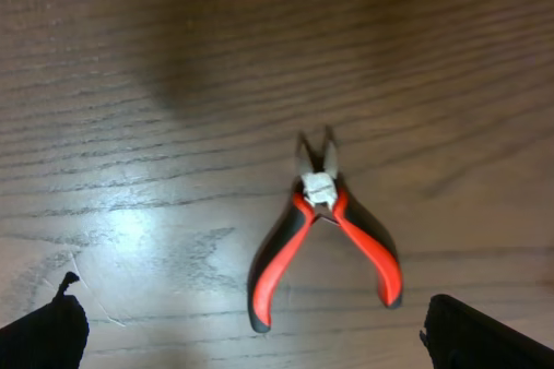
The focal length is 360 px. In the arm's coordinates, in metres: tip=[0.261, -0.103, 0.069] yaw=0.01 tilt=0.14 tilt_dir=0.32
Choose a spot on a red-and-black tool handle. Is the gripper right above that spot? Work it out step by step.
Red-and-black tool handle: at (279, 249)
Where the gripper would land: (230, 203)
Offset right in the image ≈ 0.022 m
Offset up in the image ≈ -0.022 m
Image right, in the arm's axes = (cos(yaw), sin(yaw)) = (cos(0.01), sin(0.01)) = (1.000, 0.010)
Image up, in the arm's axes = (-sin(yaw), cos(yaw)) = (-0.010, 1.000)
Move = offset right * image right + offset up * image up = 0.022 * (1.000, 0.010) + (-0.022) * (-0.010, 1.000) = (0.022, -0.022) m
Target = tip + move = (0.261, -0.103) + (0.022, -0.022) = (0.283, -0.125) m
Length of the move = sqrt(0.022^2 + (-0.022)^2) = 0.031 m
Lined up (within 0.02 m)? 0.031 >= 0.02, so no
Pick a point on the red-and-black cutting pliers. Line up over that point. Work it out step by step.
Red-and-black cutting pliers: at (319, 189)
Where the gripper would land: (230, 203)
Offset right in the image ≈ 0.040 m
Offset up in the image ≈ 0.009 m
Image right, in the arm's axes = (cos(yaw), sin(yaw)) = (cos(0.01), sin(0.01)) = (1.000, 0.010)
Image up, in the arm's axes = (-sin(yaw), cos(yaw)) = (-0.010, 1.000)
Move = offset right * image right + offset up * image up = 0.040 * (1.000, 0.010) + 0.009 * (-0.010, 1.000) = (0.040, 0.009) m
Target = tip + move = (0.261, -0.103) + (0.040, 0.009) = (0.301, -0.094) m
Length of the move = sqrt(0.040^2 + 0.009^2) = 0.041 m
Already lined up (within 0.02 m)? 0.041 >= 0.02, so no
